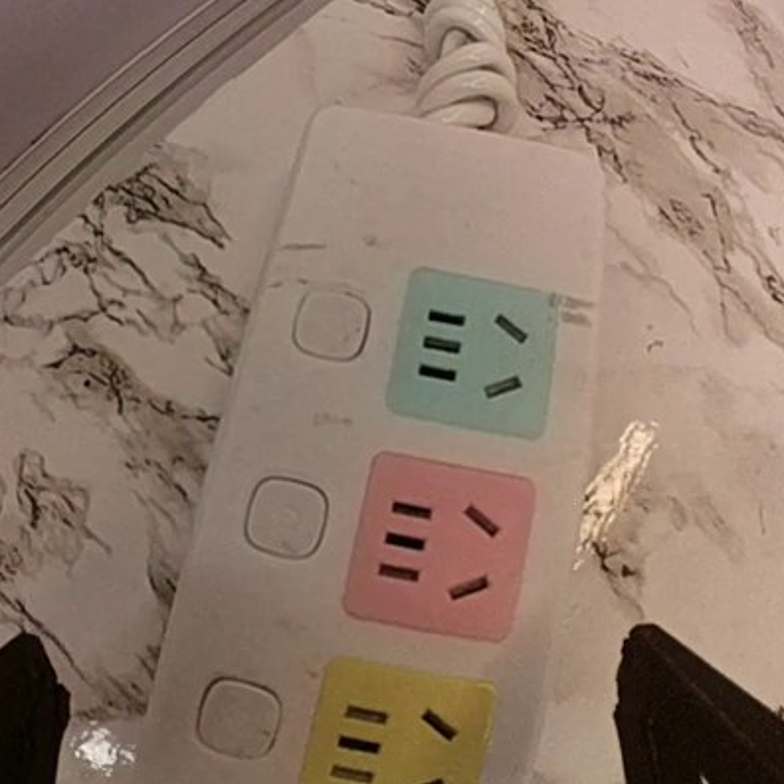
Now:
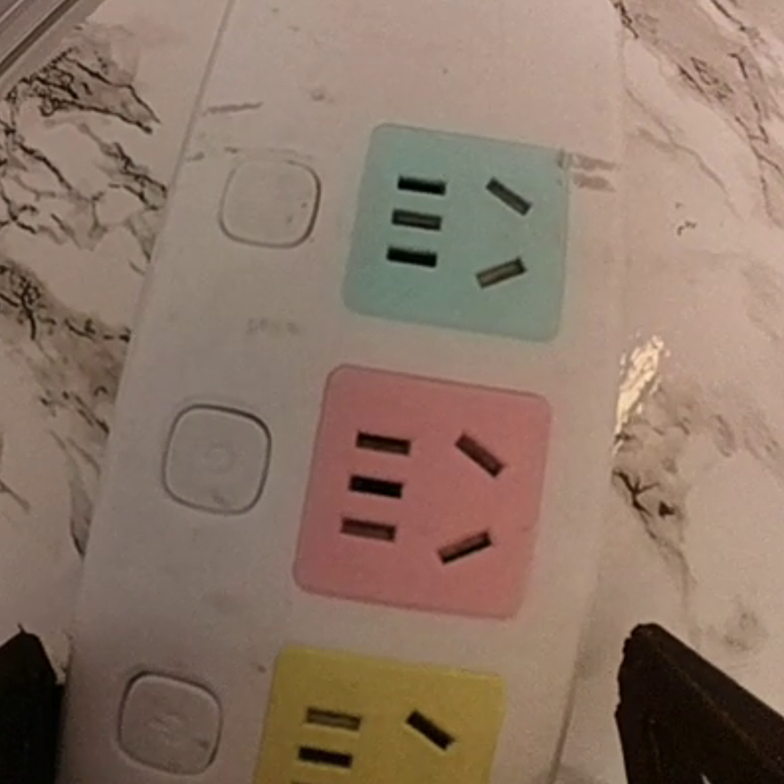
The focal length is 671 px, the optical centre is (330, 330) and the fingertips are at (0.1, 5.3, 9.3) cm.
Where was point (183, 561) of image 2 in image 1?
[258, 593]
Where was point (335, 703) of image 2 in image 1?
[369, 702]
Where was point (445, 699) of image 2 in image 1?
[451, 700]
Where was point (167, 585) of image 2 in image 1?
[244, 610]
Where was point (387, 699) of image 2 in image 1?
[407, 700]
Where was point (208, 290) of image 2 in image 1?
[283, 390]
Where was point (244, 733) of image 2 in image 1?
[297, 725]
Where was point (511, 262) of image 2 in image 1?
[511, 379]
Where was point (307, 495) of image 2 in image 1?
[354, 546]
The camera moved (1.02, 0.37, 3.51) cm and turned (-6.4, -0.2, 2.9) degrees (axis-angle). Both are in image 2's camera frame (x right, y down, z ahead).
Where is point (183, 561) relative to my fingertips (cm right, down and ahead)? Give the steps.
In image 1: (258, 593)
Lens distortion: significant, but it mostly cancels in the depth
With the camera's turn undone = (258, 593) rotated by (6.4, 0.2, -2.9) degrees = (274, 513)
Parallax in x = 274 − 183 = 91 px
Pixels from centre = 274 − 330 = -56 px
Depth = (focal length × move right − pixels from centre × move ahead) / parallax = (671 × 1.02 − (-56) × 3.51) / 91 = (684.42 − (-196.56)) / 91 = 880.98 / 91 = 9.7 cm
Right of the camera ≈ -2.3 cm
Down from the camera ≈ 3.5 cm
From the fingertips = (right, down, depth) − fingertips = (-2.3, 3.5, 9.7) − (0.1, 5.3, 9.3) = (-2.4, -1.8, 0.4) cm
Between the fingers? maybe
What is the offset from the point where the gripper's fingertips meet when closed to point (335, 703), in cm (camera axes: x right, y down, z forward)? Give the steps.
In image 1: (369, 702)
Lens distortion: too large to triangulate
Estimated depth ≈ 8.6 cm
Right of the camera ≈ 0.1 cm
Down from the camera ≈ 5.3 cm
From the fingertips = (right, down, depth) − fingertips = (0.1, 5.3, 8.6) − (0.1, 5.3, 9.3) = (0.0, 0.0, -0.7) cm
Between the fingers? yes
